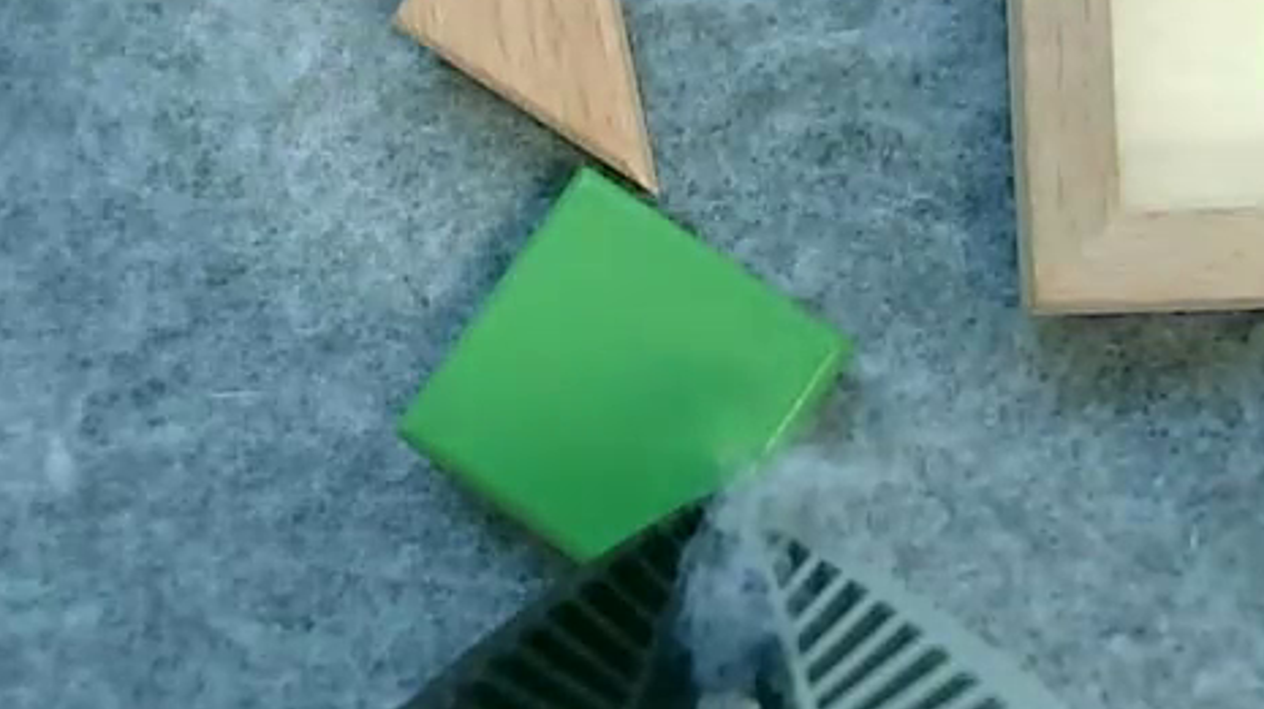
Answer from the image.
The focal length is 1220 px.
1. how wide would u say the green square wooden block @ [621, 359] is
1.3 inches
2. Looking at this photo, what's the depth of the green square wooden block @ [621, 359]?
5.1 inches
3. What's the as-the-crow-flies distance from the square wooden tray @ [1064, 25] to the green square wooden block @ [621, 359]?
2.3 inches
